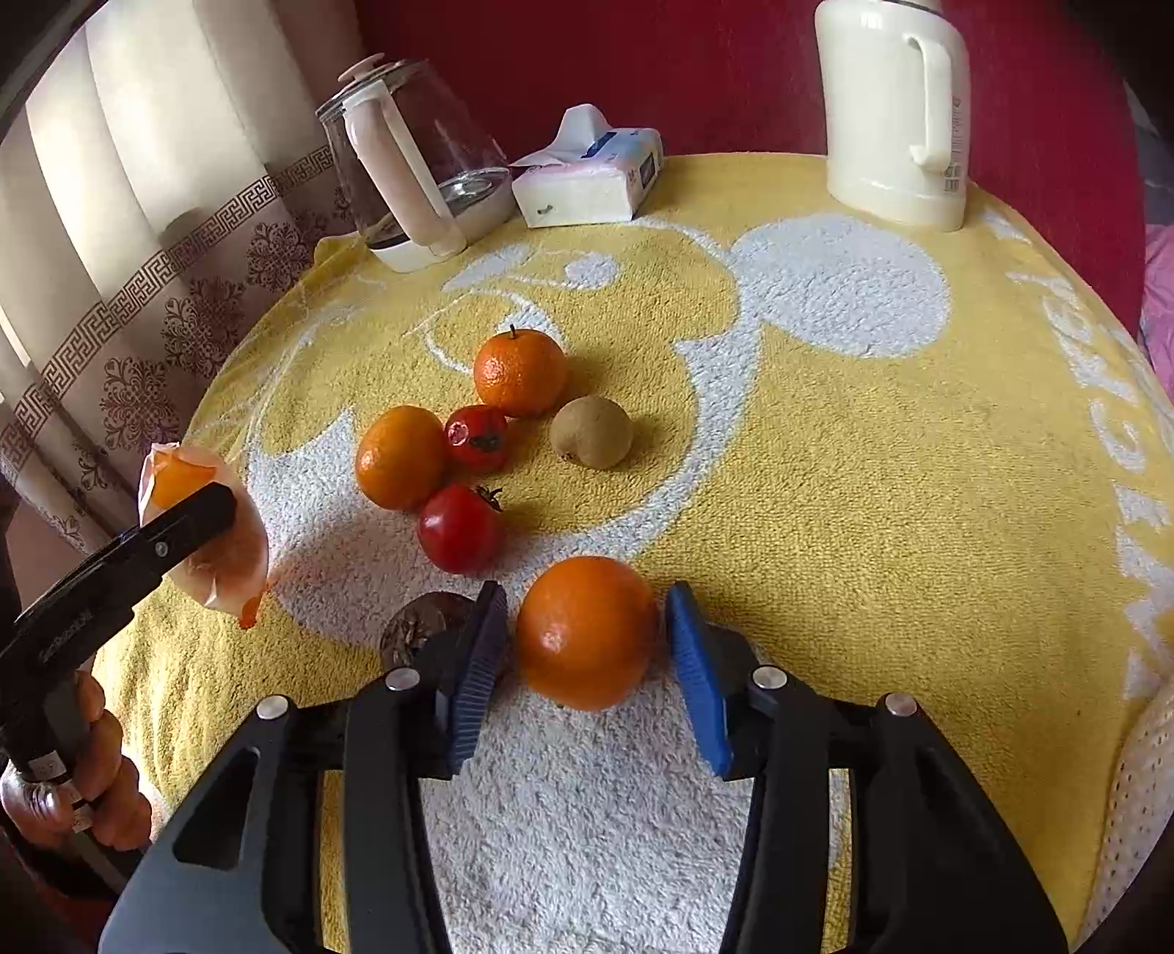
**Quick one: the red tomato seen at <459, 529> narrower than 6 cm?
A: No B: Yes**
B

**Is the brown kiwi thinner than 6 cm across?
A: No B: Yes**
B

**Based on the photo, is the round glossy orange seen at <588, 632> narrow enough to grip with fingers that open to 2 cm?
A: Yes B: No**
B

**Which vertical direction in the frame gets the dark brown wrinkled fruit seen at <419, 624> over to the smaller tomato seen at <478, 439>?
A: up B: down**
A

